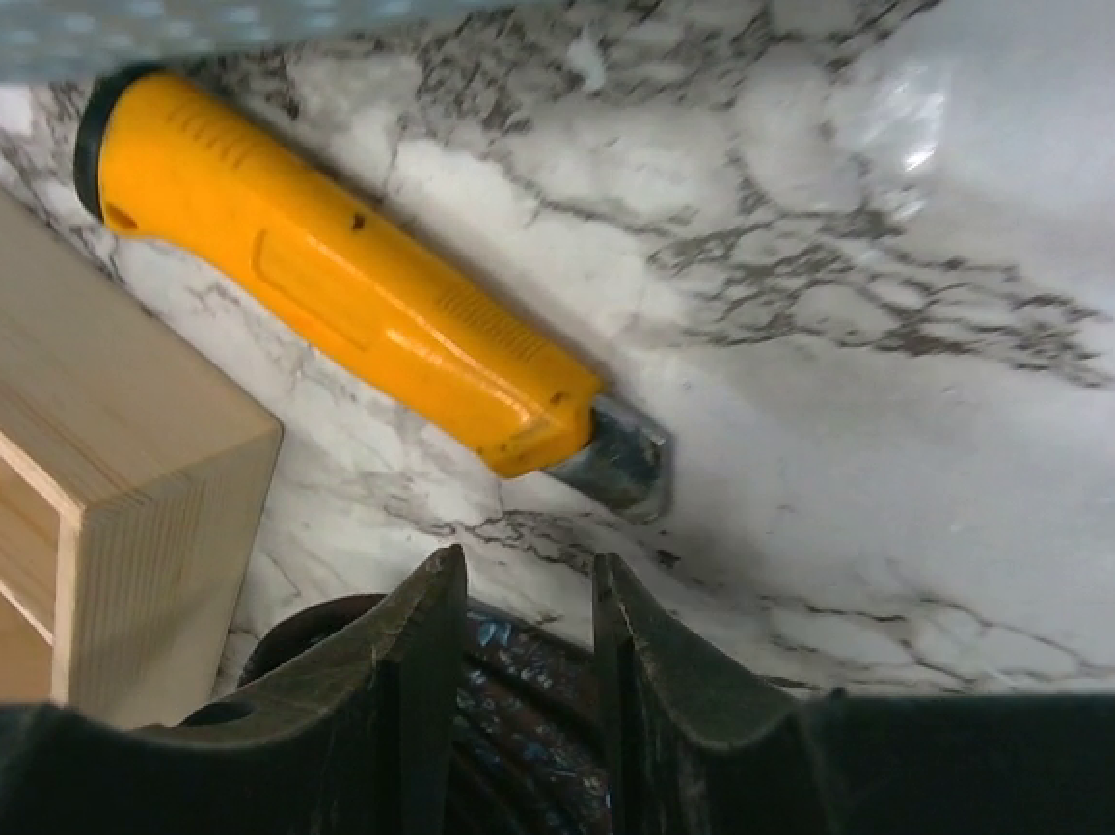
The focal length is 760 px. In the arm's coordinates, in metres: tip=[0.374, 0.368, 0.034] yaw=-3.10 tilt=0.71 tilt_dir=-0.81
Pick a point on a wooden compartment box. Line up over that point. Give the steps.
Wooden compartment box: pixel (87, 444)
Spot straight below the gripper: (564, 537)
Gap right in the picture ≈ -0.092 m
Gap up in the picture ≈ 0.021 m
Picture right, in the arm's axes = (cos(yaw), sin(yaw)) = (cos(-3.10), sin(-3.10)) = (-0.999, -0.042)
Picture up, in the arm's axes = (-sin(yaw), cos(yaw)) = (0.042, -0.999)
Move = gap right × picture right + gap up × picture up = -0.092 × (-0.999, -0.042) + 0.021 × (0.042, -0.999) = (0.093, -0.017) m
Target = tip + move = (0.374, 0.368) + (0.093, -0.017) = (0.467, 0.351) m
Distance to move = √(0.093² + (-0.017)²) = 0.095 m
Lined up before moving (within 0.02 m)? 0.095 ≥ 0.02, so no
